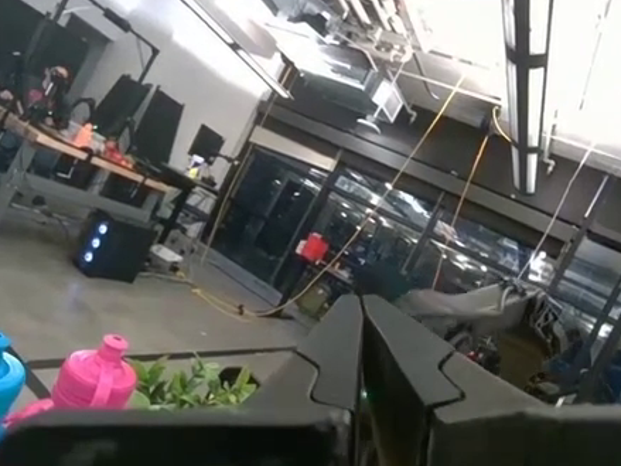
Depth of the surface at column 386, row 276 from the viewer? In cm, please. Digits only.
464.5
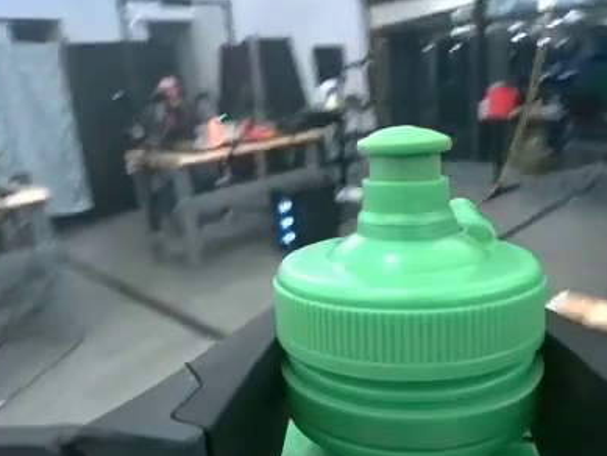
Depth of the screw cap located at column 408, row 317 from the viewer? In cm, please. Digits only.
7.1
